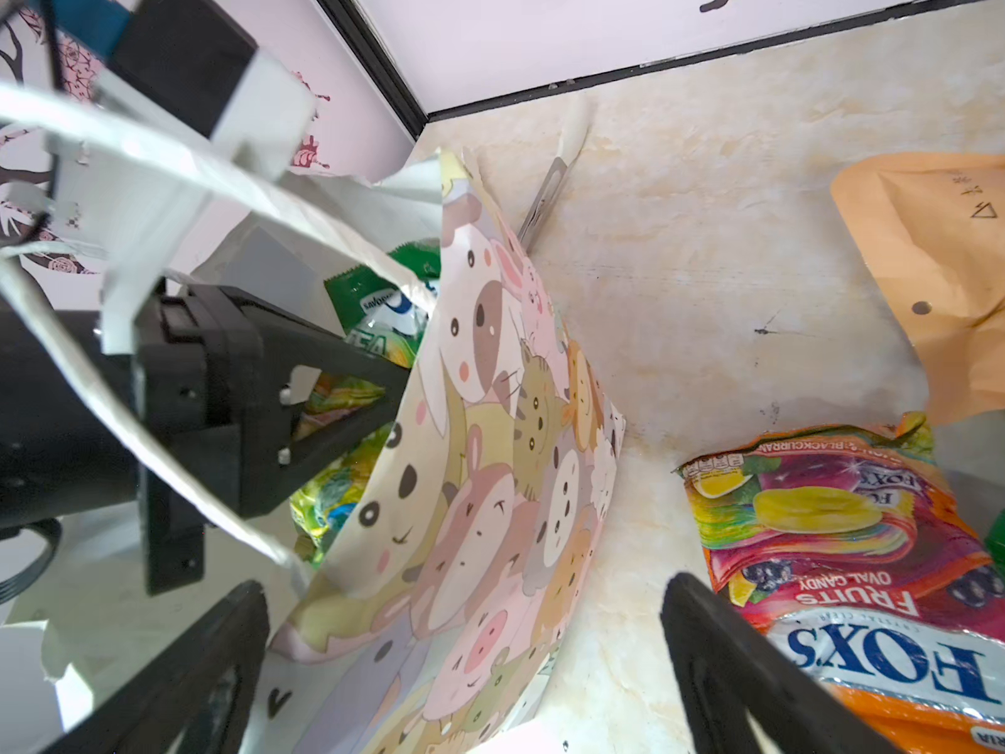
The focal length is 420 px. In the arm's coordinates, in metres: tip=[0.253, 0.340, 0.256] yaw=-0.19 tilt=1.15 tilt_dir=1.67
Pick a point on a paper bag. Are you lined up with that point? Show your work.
Paper bag: at (965, 226)
Spot straight below the gripper: (664, 641)
Error right in the picture ≈ 0.199 m
Error up in the picture ≈ 0.160 m
Picture right, in the arm's axes = (cos(yaw), sin(yaw)) = (cos(-0.19), sin(-0.19)) = (0.982, -0.189)
Picture up, in the arm's axes = (-sin(yaw), cos(yaw)) = (0.189, 0.982)
Move = error right × picture right + error up × picture up = 0.199 × (0.982, -0.189) + 0.160 × (0.189, 0.982) = (0.226, 0.120) m
Goal = tip + move = (0.253, 0.340) + (0.226, 0.120) = (0.479, 0.460) m
Distance to move = √(0.226² + 0.120²) = 0.256 m
Lined up (within 0.02 m)? 0.256 ≥ 0.02, so no
